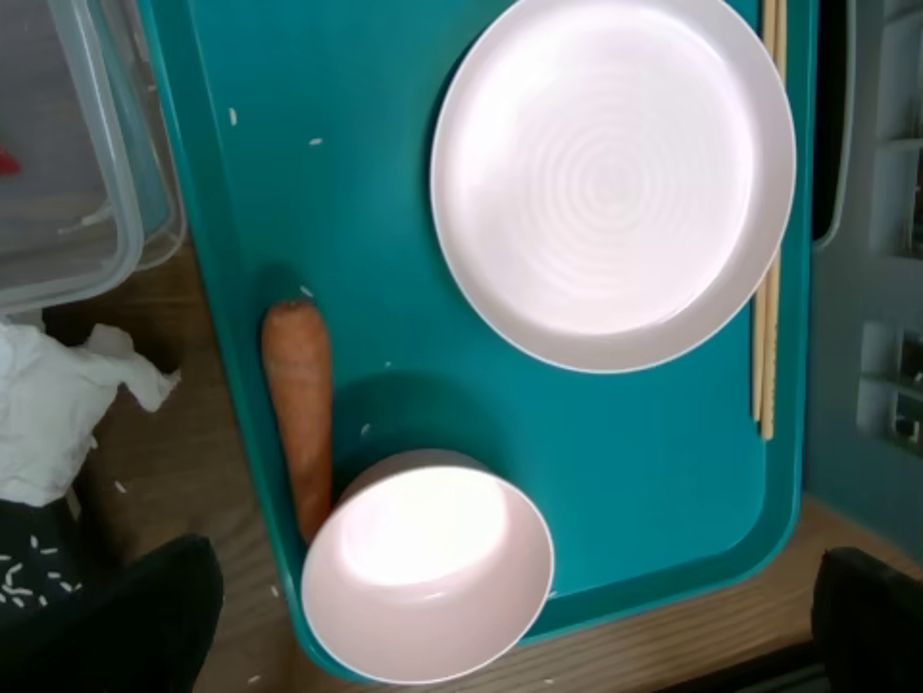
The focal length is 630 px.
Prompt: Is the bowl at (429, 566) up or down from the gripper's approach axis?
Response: down

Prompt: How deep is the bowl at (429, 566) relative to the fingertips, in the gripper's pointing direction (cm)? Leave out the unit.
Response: 18.0

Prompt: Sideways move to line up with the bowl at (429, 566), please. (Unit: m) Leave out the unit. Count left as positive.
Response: +0.047

